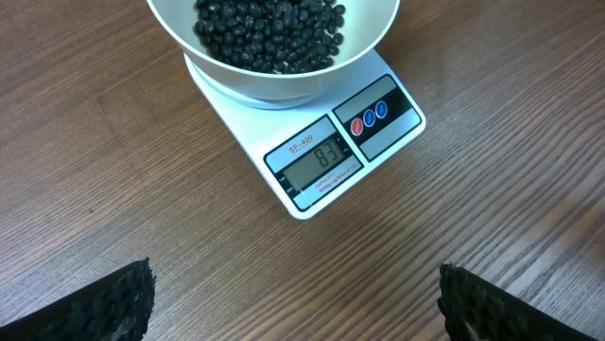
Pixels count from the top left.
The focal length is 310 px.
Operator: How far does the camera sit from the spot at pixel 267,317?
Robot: 240 millimeters
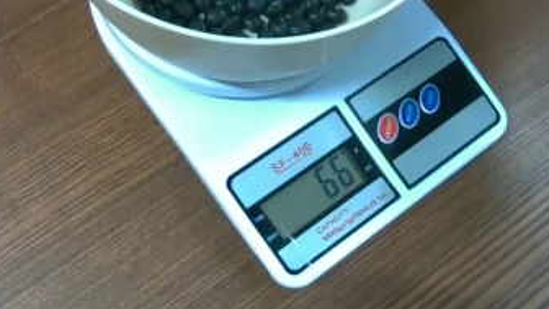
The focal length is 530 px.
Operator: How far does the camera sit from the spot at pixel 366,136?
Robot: 264 millimeters
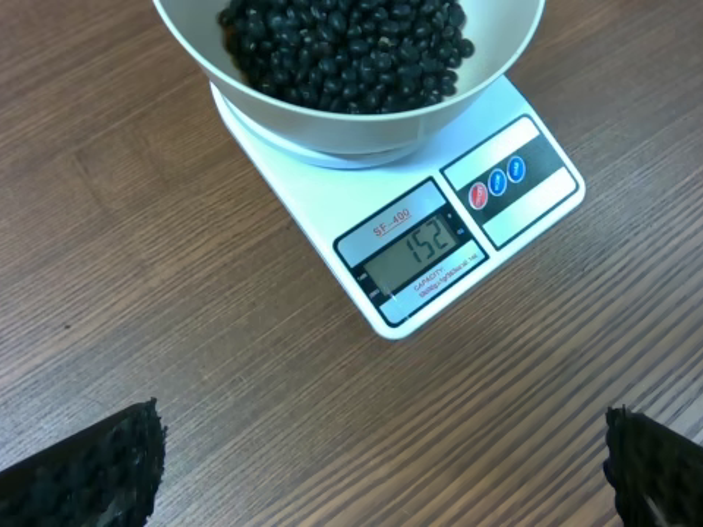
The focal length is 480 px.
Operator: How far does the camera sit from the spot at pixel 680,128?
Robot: 298 millimeters
